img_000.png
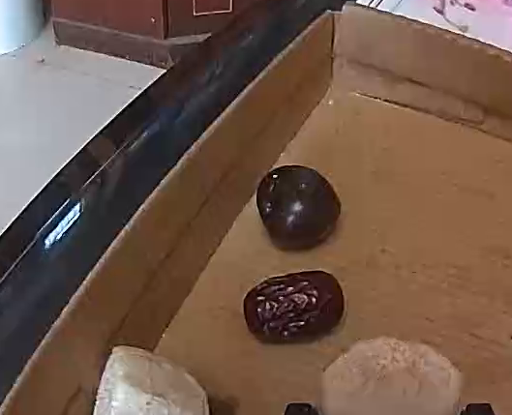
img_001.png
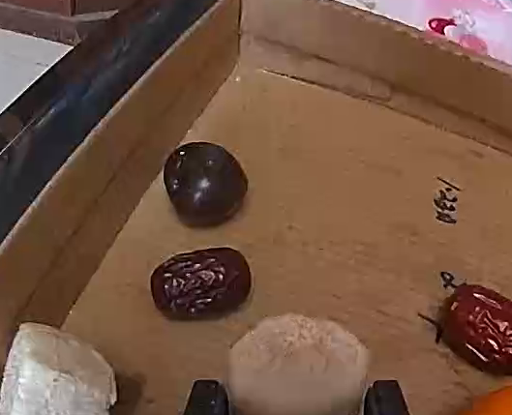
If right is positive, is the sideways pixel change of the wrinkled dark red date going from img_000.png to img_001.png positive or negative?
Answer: negative
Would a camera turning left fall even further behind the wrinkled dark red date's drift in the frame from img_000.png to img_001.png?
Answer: no
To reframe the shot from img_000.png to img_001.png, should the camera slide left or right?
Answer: right
